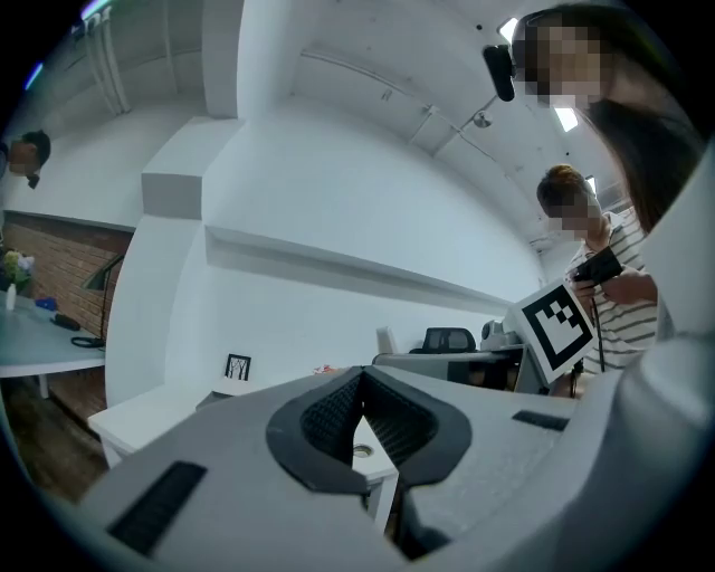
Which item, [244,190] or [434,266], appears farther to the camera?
[434,266]

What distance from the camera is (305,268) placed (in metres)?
0.944

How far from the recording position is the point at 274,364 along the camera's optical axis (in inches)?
29.63

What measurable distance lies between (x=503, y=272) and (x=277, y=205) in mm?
2433

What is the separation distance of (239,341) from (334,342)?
49.7cm

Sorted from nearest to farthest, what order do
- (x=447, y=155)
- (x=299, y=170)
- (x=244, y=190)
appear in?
(x=244, y=190) → (x=299, y=170) → (x=447, y=155)

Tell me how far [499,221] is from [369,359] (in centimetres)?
291.2

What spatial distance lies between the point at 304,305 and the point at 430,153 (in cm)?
224.6

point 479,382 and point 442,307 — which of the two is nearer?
point 479,382

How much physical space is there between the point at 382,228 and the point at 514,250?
8.759 ft

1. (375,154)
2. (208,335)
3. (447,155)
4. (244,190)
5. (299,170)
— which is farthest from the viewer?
(447,155)

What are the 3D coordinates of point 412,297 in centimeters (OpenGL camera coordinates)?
(39.4, -9.5, -120.4)

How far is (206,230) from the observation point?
2.097 feet

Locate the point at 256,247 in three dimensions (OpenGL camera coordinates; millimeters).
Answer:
(-572, 209, -844)

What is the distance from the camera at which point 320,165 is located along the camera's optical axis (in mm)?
979

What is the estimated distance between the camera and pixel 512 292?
5.695 feet

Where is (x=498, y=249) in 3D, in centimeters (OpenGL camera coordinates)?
(184.2, 46.6, -183.1)

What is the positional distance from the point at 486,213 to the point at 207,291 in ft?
10.046

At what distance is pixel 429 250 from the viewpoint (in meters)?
1.178

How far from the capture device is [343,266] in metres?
1.041

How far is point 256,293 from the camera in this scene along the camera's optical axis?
804mm

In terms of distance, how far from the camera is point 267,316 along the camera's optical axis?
80.0 cm

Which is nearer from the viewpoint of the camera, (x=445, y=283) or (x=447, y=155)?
(x=445, y=283)
